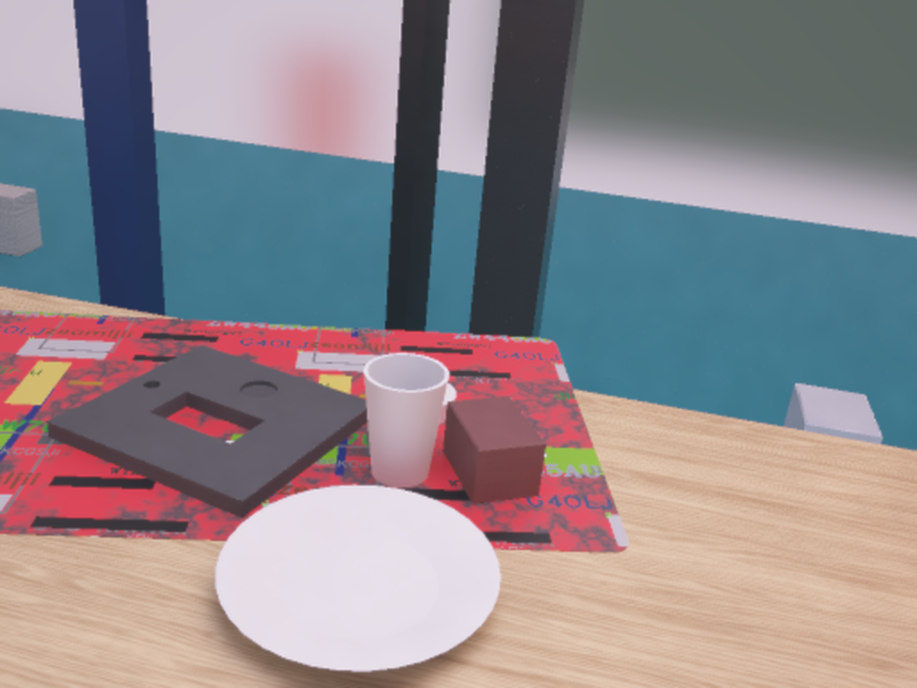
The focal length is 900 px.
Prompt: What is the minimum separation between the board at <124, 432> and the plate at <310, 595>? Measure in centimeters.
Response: 2.2 cm

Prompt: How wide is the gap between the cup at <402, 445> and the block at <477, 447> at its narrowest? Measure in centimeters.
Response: 1.6 cm

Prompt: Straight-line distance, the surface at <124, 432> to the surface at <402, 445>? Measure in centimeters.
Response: 24.3 cm

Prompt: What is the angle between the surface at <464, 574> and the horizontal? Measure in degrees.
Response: 21°

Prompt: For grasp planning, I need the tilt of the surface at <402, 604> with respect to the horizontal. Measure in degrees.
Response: 0°

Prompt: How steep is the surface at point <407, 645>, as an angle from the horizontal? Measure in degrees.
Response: 21°

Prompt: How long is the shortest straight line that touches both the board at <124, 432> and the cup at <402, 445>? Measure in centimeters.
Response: 4.2 cm

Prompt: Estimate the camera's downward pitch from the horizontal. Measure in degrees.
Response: 25°

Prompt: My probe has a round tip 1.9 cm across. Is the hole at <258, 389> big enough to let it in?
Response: Yep

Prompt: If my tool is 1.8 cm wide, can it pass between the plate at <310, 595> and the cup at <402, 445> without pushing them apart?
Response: Yep

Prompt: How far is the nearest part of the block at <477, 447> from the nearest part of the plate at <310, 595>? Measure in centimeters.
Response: 3.8 cm

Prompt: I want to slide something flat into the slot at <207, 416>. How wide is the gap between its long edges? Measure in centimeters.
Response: 4.8 cm

